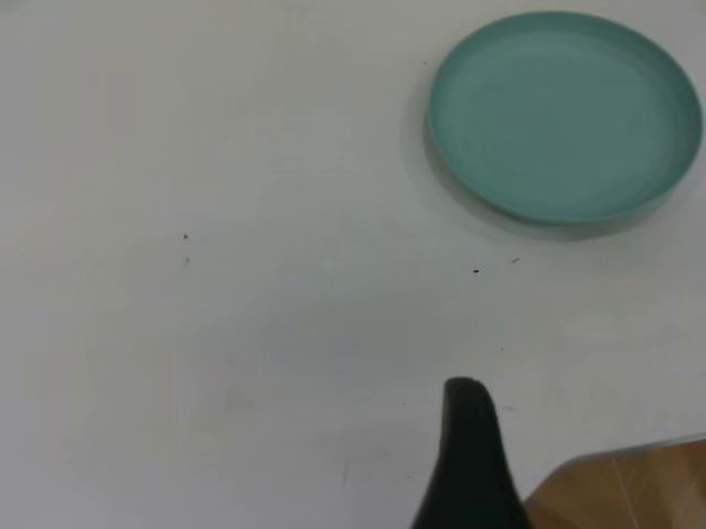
**From the camera, how far is the point at (226, 319)? A rough figure will do.**
464 mm

**Quick one: depth of the point at (575, 409)? A rough figure will do.**
423 mm

**The point at (583, 43) — depth? A rough figure will do.**
555 mm

**Can you tell how far the point at (652, 428) is from the camera? A rough figure will do.**
416 mm

**Say whether the point at (597, 254) is located less than 200 mm from the camera that shot this. (Y/N)**
N

**How far from the camera would you say the point at (632, 410) is? A rough figure will do.**
421 mm

**Is the point at (284, 158) more distant from the camera than 200 mm? (Y/N)**
Y

**Estimate how far the point at (226, 319) lies from the point at (597, 254) in the physical scene. A rough figure will do.**
259 mm

